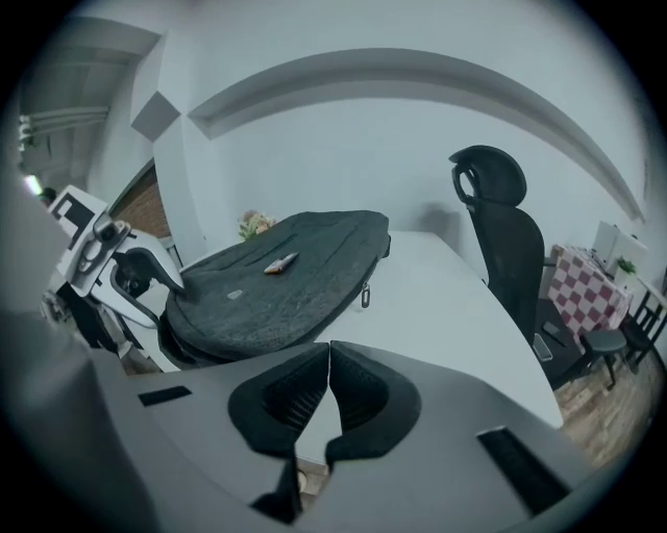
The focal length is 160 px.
(1) Tell me if the spot at pixel (359, 283) is nearer to the camera than 8 centimetres.
Solution: no
(2) Looking at this photo, what's the depth of the spot at pixel (207, 273)? Tell me briefly.
Solution: About 24.0 centimetres from the camera.
(3) From where the camera sits, does the spot at pixel (355, 185) lie nearer than the spot at pixel (366, 324)?
Solution: no
(4) Could you check if the spot at pixel (389, 257) is closer to the camera than 25 centimetres?
Solution: no
(5) What depth does the camera see the spot at pixel (326, 217) at? Tell me briefly.
Solution: Maybe 41.3 centimetres.
(6) Please tell me the depth of the spot at pixel (409, 240) as seen from the camera. Tell me briefly.
Solution: About 46.7 centimetres from the camera.
(7) What's the spatial distance between the spot at pixel (389, 257) and the spot at pixel (207, 273)? Tell me briefly.
Solution: I get 38.4 centimetres.
